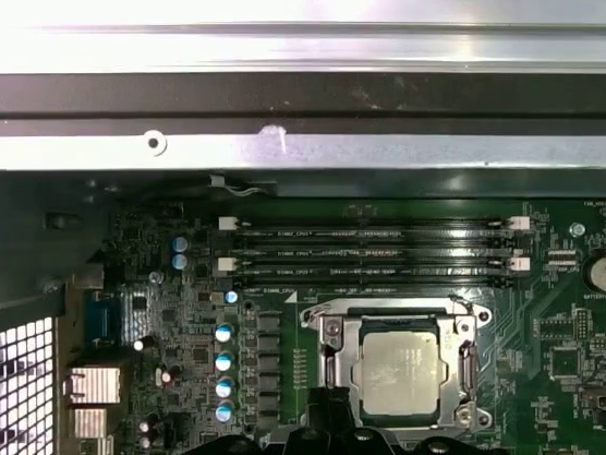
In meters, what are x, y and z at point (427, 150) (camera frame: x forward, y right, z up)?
(0.085, 0.024, 0.015)

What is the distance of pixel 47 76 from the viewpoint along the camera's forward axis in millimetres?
84

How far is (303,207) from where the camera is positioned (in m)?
0.235

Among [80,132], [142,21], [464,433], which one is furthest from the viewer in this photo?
[142,21]

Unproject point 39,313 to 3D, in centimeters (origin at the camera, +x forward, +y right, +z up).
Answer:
(18.5, -11.4, -3.7)

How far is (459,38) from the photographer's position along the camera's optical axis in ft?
0.863

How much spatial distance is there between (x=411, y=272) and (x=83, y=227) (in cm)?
16.1

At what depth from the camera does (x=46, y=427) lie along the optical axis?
18.8cm

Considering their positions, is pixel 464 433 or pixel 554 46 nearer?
pixel 464 433

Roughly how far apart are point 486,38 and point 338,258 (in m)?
0.163

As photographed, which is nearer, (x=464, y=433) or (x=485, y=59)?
(x=464, y=433)

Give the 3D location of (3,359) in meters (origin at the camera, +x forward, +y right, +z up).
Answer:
(0.162, -0.115, -0.050)

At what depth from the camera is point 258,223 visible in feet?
0.766

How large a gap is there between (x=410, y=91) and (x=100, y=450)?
0.747ft

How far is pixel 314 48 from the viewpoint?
0.259 meters

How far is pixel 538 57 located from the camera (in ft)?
0.862

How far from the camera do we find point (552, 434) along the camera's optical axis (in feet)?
0.764

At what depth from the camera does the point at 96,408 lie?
20.3cm

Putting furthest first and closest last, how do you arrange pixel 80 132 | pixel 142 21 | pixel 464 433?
pixel 142 21, pixel 464 433, pixel 80 132

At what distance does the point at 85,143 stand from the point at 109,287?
0.167m

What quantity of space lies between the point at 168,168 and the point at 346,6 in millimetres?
220

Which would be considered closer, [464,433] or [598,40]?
[464,433]

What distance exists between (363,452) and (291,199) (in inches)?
5.64
